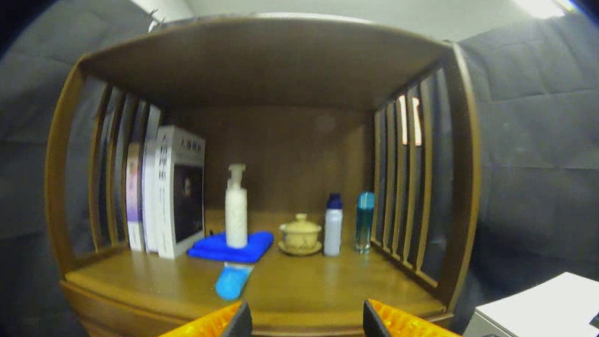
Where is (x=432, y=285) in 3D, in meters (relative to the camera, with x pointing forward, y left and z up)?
(0.242, -0.173, -0.166)

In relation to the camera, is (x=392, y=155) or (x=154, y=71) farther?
(x=392, y=155)

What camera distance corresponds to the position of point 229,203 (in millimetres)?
438

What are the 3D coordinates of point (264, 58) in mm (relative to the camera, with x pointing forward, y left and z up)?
(326, 53, 191)

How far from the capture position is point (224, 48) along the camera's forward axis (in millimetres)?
287

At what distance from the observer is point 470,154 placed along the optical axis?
0.696 feet

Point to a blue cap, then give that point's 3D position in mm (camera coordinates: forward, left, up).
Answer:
[335,201], at (439, -66, -70)

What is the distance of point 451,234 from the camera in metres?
0.228

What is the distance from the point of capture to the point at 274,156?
55.2 centimetres

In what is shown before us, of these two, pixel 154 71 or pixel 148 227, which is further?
pixel 148 227

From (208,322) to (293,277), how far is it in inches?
9.61

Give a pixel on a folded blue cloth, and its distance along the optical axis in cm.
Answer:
[252, 250], 39.7 cm

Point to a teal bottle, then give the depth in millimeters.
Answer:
[364,220], 455 millimeters

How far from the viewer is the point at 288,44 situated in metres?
0.284

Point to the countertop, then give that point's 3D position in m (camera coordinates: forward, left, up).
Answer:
[316,288], at (0.282, -0.021, -0.181)

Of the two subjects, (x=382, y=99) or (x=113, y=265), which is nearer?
(x=113, y=265)

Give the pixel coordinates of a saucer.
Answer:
(310,251)

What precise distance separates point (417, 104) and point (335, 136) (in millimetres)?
231

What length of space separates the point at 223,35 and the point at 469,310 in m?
1.359

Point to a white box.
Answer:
[555,313]

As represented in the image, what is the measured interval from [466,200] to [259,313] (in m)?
0.267

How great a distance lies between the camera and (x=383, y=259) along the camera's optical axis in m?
0.396

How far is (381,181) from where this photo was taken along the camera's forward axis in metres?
0.507
